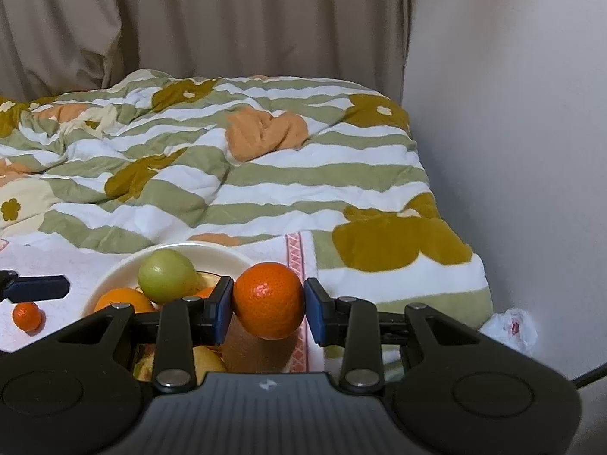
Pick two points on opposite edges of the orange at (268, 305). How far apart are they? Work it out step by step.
Actual size ~ 3.3 cm
Edges: (268, 262), (268, 339)
Size in pixels = 339 - 262 = 77 px
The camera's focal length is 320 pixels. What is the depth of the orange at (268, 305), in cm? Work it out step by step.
Distance = focal length * actual size / size in pixels = 320 * 3.3 / 77 = 13.7 cm
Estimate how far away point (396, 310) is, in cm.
40.0
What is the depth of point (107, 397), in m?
0.045
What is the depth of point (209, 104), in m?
0.997
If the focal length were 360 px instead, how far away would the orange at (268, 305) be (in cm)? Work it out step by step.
Distance = focal length * actual size / size in pixels = 360 * 3.3 / 77 = 15.4 cm
